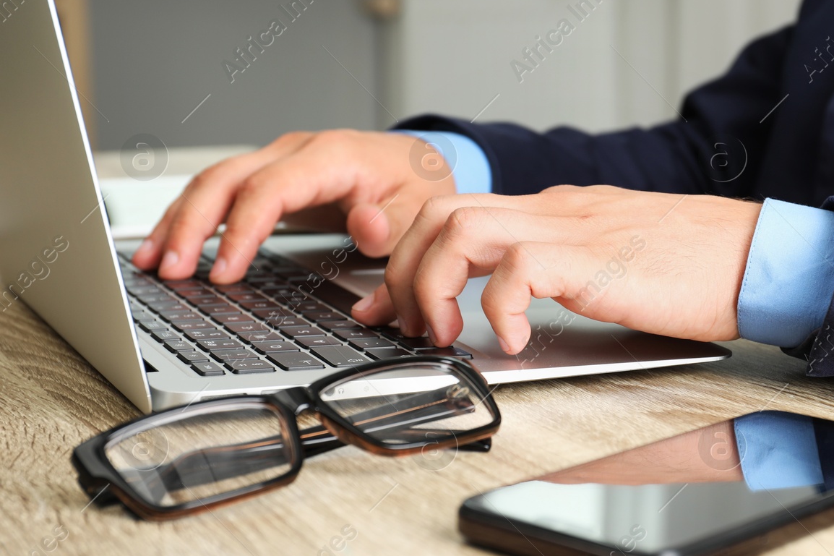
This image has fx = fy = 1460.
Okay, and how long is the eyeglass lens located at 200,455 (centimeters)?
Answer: approx. 5.1cm
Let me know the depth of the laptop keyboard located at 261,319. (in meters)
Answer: approx. 0.596m
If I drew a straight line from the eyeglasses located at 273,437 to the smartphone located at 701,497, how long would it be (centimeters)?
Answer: approx. 13.1cm
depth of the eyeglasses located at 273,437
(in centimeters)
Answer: approx. 44.0cm
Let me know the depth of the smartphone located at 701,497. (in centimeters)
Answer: approx. 40.9cm
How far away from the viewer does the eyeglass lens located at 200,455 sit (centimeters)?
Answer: approx. 43.5cm
